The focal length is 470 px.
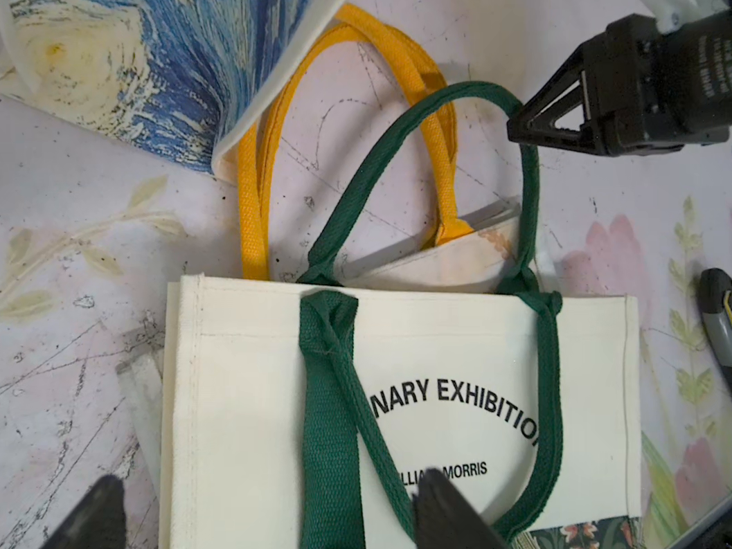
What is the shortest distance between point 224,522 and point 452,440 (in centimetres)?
15.1

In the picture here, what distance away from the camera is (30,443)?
0.722 ft

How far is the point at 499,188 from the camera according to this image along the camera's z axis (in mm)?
404

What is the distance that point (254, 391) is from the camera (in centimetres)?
24.4

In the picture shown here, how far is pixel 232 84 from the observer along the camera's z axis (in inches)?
8.73

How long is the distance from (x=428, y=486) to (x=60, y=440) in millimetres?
221

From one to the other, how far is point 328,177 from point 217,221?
8.5cm

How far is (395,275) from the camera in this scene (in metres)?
0.339

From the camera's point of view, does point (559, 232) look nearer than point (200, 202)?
No

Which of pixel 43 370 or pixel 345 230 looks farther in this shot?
pixel 345 230

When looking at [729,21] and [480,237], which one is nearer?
[729,21]

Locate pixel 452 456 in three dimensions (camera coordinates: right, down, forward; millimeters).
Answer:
(50, 106, 321)

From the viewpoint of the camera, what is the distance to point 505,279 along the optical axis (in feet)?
1.247

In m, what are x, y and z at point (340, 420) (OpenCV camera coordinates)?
(-0.017, 0.073, 0.262)

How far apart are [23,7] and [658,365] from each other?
540 millimetres

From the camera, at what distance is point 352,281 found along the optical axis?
323 millimetres

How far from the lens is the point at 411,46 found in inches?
13.61

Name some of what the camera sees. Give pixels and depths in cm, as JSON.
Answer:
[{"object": "box cutter", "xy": [730, 357], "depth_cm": 51.5}]
